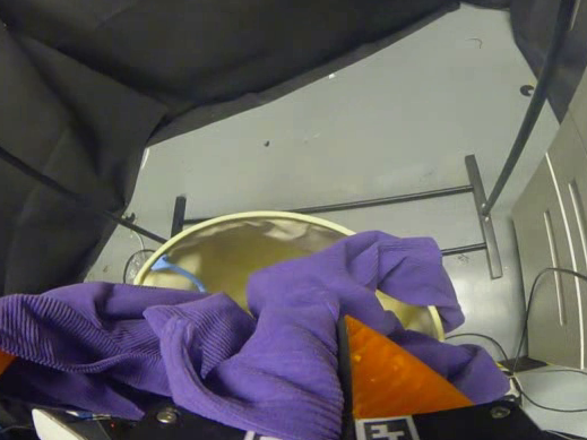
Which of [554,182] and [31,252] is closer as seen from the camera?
[554,182]

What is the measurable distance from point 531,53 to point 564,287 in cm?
82.8

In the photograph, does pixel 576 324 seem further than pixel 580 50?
No

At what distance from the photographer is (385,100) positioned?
912 millimetres

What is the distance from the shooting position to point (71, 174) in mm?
942

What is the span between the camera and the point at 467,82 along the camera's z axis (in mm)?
842

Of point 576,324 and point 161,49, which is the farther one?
point 161,49

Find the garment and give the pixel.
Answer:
(115,330)

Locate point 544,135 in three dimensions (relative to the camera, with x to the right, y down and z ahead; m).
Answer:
(0.624, -0.215, 0.724)

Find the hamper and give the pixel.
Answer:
[227, 256]

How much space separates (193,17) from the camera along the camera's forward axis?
0.787 m

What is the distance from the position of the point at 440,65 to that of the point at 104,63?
0.974 metres

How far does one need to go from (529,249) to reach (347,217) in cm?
42.1

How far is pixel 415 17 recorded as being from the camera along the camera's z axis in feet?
3.029

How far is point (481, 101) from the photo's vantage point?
2.668 feet

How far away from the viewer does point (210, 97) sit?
1043 mm

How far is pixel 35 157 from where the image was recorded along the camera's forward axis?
2.731 feet

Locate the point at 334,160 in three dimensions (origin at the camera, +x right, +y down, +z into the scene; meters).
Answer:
(0.103, -0.172, 0.907)

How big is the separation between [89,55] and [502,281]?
121.9 centimetres
